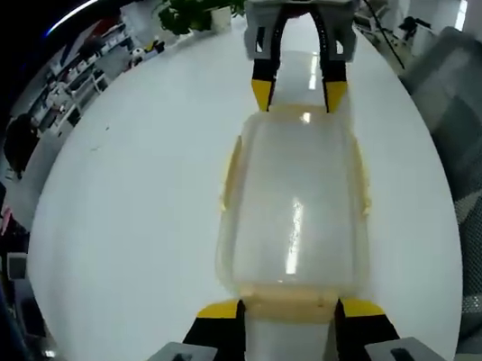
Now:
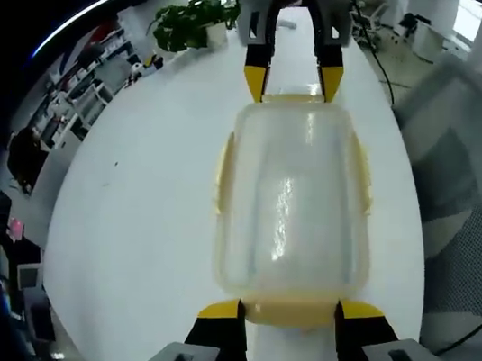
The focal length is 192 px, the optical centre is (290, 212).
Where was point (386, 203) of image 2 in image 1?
[407, 156]
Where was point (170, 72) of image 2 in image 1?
[172, 54]
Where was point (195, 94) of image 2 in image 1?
[198, 67]
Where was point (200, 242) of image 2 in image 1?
[185, 193]
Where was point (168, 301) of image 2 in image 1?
[137, 270]
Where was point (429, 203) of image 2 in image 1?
[448, 166]
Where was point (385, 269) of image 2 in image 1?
[418, 226]
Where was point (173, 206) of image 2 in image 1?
[160, 160]
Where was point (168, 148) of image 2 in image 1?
[163, 110]
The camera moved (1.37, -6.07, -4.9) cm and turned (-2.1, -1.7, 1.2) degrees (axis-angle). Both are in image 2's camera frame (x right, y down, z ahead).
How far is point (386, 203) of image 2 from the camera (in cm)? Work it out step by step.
Match in image 1: (407, 156)
Lens distortion: too large to triangulate
Depth by eye ≈ 22.2 cm
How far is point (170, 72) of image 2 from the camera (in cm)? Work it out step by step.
Match in image 1: (172, 54)
Lens distortion: too large to triangulate
Depth by eye ≈ 46.8 cm
